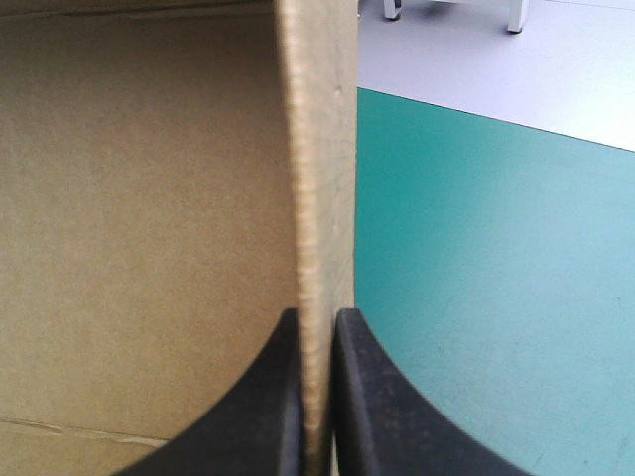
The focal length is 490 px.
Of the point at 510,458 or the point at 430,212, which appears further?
the point at 430,212

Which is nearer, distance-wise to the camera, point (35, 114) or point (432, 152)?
point (35, 114)

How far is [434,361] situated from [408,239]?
15.4 cm

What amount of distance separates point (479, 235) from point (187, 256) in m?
0.456

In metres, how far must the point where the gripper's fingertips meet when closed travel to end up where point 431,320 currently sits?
0.439

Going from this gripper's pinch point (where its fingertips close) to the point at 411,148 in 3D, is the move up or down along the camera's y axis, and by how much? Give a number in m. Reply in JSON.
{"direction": "up", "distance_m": 0.126}

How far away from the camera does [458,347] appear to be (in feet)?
1.679

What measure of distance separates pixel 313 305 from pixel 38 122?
0.528 ft

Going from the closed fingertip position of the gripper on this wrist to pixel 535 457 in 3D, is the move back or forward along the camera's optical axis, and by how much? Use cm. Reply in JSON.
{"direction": "forward", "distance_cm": 31.7}

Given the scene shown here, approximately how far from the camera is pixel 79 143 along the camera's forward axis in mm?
197

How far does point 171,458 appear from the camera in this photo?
6.2 cm

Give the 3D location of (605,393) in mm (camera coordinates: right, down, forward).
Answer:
(268, 166, 459)

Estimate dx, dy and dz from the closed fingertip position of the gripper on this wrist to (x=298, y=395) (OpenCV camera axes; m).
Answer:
(-0.004, -0.002, -0.039)

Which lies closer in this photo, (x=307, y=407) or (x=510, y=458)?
(x=307, y=407)

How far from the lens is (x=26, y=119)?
0.650 feet

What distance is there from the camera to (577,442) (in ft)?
1.442

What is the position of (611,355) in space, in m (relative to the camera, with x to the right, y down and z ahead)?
(0.285, 0.136, 0.478)

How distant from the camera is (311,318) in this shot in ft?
0.308

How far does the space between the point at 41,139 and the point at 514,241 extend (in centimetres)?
50.8

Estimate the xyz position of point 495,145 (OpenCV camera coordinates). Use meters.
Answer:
(0.240, -0.094, 0.661)

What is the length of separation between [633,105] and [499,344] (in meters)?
0.485

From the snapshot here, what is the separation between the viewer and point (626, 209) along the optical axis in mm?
564

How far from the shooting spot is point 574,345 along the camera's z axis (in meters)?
0.490

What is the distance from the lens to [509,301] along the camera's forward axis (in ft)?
1.740

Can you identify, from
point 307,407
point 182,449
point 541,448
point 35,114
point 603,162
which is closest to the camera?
point 182,449

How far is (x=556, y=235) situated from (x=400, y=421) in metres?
0.556

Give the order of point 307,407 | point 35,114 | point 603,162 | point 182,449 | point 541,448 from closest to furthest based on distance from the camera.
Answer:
1. point 182,449
2. point 307,407
3. point 35,114
4. point 541,448
5. point 603,162
